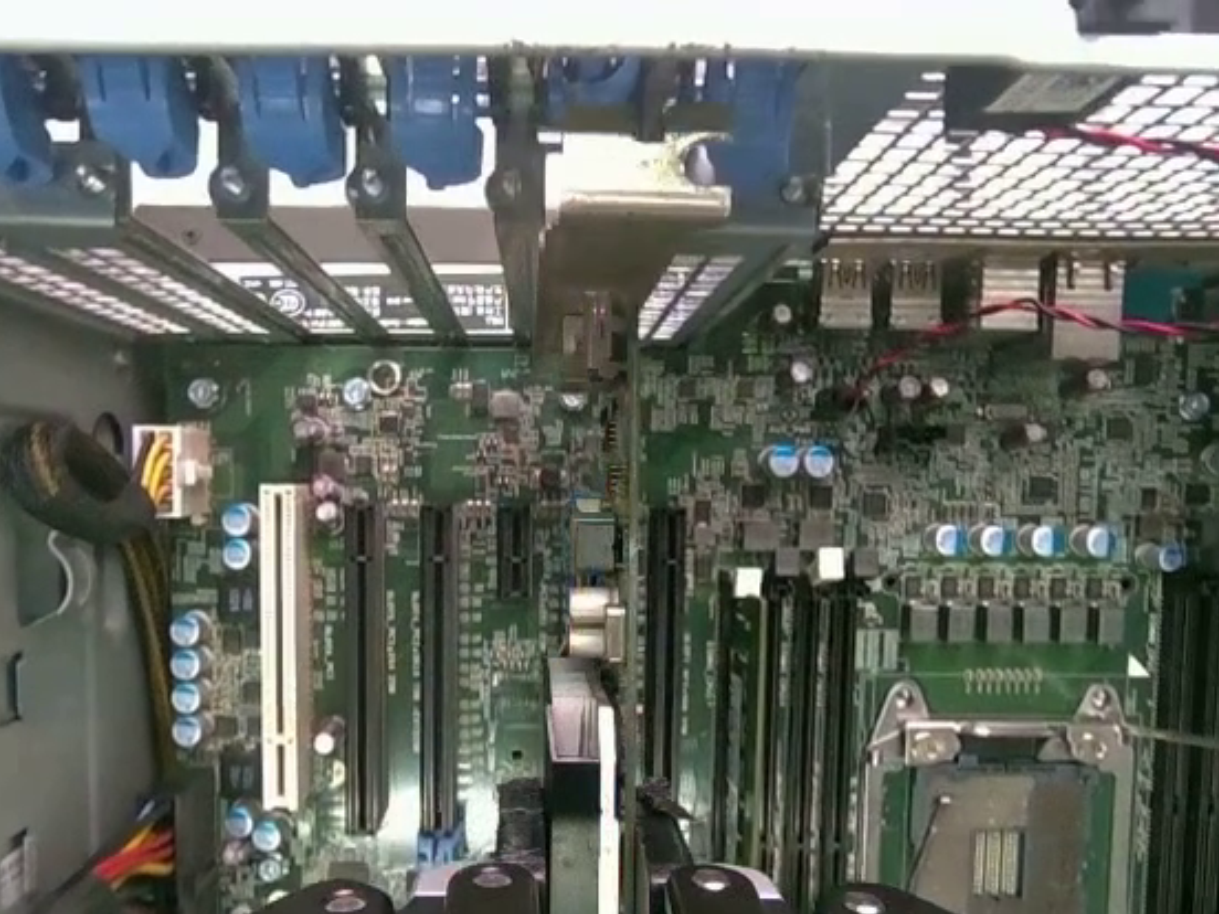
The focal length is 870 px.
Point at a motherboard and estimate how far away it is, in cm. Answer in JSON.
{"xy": [873, 568], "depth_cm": 21.9}
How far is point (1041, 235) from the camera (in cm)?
19.5
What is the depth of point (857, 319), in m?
0.218
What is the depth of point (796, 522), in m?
0.237
